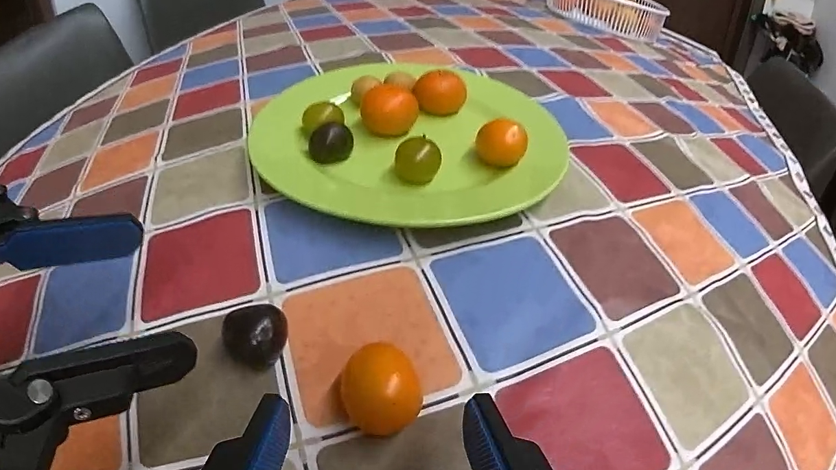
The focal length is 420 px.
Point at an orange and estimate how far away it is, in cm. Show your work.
Location: (379, 381)
Edges: (359, 348), (400, 429)
Size in the image = sqrt((400 - 359)^2 + (429 - 348)^2) = 91 px
Actual size ≈ 3.4 cm
Distance = focal length * actual size / size in the image = 420 * 3.4 / 91 = 15.7 cm
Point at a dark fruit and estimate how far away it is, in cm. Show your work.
Location: (253, 331)
Edges: (254, 304), (254, 368)
Size in the image = 368 - 304 = 64 px
Actual size ≈ 2.7 cm
Distance = focal length * actual size / size in the image = 420 * 2.7 / 64 = 17.7 cm
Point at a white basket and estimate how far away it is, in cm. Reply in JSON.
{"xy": [596, 3], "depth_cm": 57.1}
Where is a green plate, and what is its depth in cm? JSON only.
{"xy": [360, 189], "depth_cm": 24.0}
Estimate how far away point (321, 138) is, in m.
0.256
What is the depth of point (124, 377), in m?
0.099
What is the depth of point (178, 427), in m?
0.161
